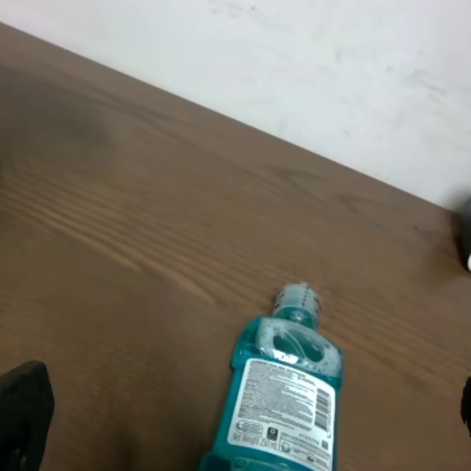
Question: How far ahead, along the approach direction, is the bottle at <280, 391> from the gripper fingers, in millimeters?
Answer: 105 millimeters.

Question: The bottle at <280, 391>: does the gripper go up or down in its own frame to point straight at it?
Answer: Down.

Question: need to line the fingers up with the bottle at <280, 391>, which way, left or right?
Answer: Right.

